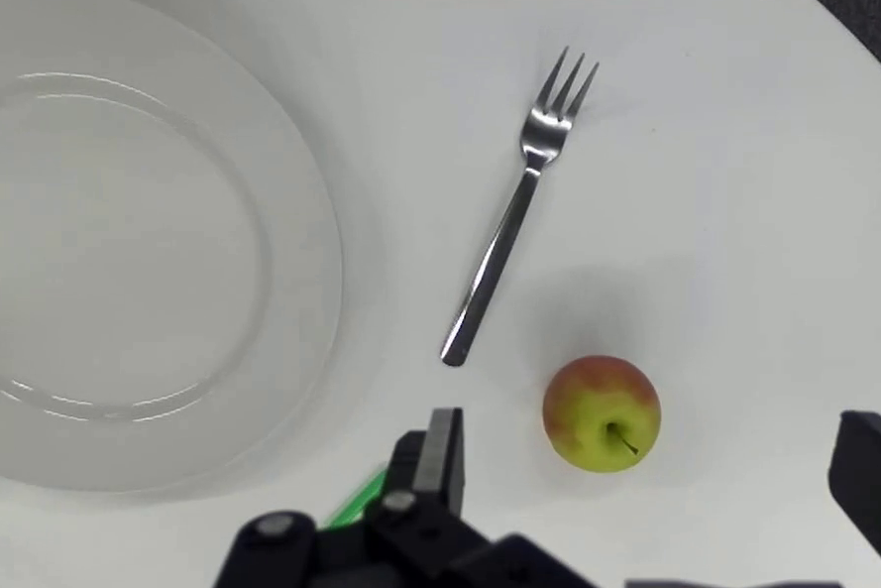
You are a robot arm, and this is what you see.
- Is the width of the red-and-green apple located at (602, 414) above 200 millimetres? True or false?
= false
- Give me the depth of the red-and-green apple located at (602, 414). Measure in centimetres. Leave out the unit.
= 36.9
